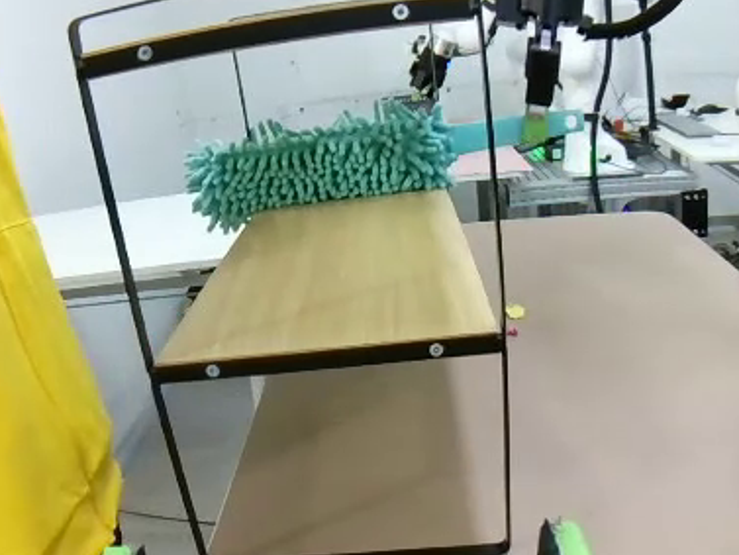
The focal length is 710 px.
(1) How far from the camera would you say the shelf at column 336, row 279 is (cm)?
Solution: 49.8 cm
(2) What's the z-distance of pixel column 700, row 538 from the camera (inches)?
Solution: 16.5 in
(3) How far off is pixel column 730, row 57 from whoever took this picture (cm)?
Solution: 333.5 cm
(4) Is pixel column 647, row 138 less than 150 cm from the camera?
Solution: no
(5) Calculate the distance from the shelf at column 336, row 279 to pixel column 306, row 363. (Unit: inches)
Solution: 4.6 in
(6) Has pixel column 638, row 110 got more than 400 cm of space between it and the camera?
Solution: no
